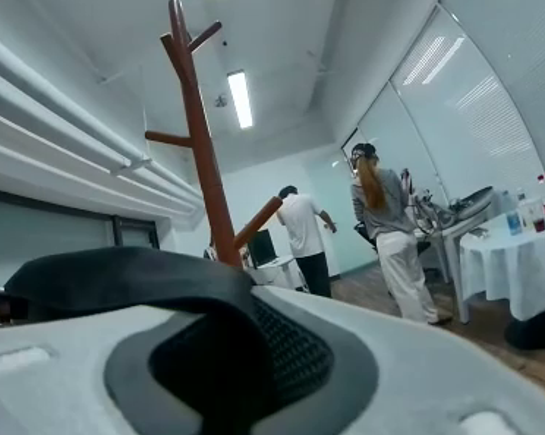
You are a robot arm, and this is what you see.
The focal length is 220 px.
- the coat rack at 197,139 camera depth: 12.5 in
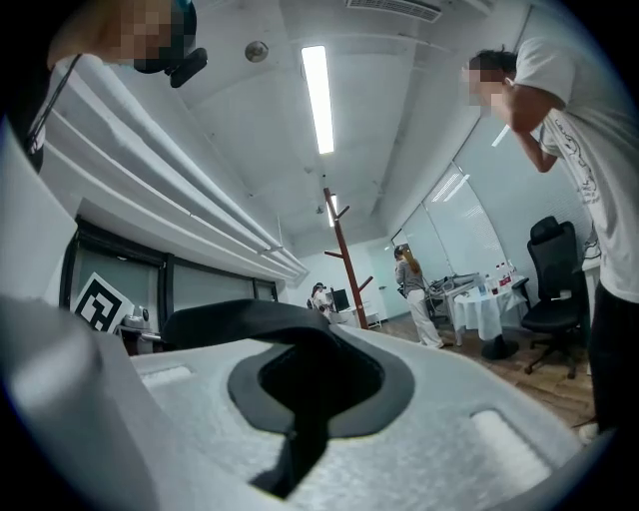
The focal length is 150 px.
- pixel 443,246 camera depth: 93.3 in
